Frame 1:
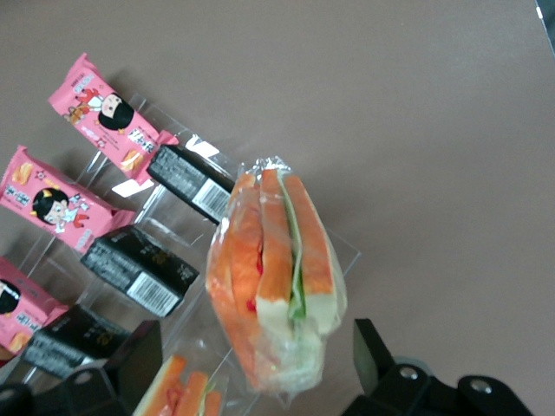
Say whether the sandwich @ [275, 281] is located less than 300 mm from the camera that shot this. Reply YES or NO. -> YES.
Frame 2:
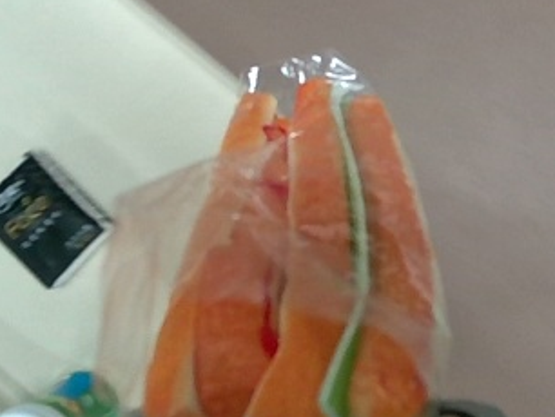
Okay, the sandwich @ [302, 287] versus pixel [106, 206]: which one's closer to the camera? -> The sandwich @ [302, 287].
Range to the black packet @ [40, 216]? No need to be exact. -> 463 mm.
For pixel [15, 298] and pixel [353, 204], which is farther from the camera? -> Pixel [15, 298].
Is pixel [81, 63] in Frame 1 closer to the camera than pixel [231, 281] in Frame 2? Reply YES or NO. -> NO.
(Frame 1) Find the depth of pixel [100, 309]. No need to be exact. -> 369 mm.
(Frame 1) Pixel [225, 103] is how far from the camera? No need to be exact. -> 364 mm.
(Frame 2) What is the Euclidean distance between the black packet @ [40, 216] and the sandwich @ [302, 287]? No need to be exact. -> 369 mm.
